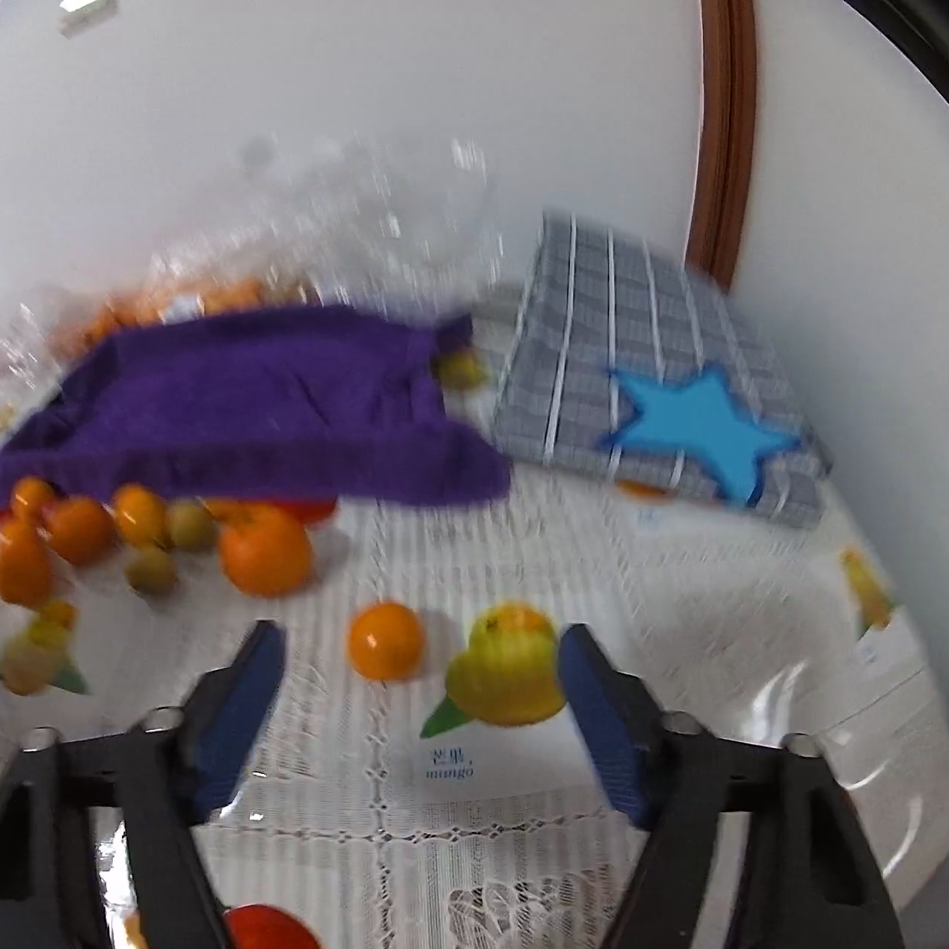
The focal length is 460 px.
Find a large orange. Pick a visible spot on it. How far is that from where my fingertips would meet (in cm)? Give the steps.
Where the fingertips would meet: pixel (422, 636), depth ≈ 12.9 cm
Large orange: pixel (267, 559), depth ≈ 19.4 cm
Ahead = object depth − fingertip depth = 19.4 − 12.9 = 6.5 cm
Right of the fingertips ≈ -6.7 cm
Down from the fingertips ≈ -1.5 cm
Distance = √(ahead² + right² + down²) = √(6.5² + (-6.7)² + (-1.5)²) = 9.5 cm
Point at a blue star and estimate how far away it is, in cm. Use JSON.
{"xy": [695, 416], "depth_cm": 27.2}
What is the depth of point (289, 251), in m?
0.43
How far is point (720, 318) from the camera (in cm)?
34.1
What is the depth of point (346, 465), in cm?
24.4
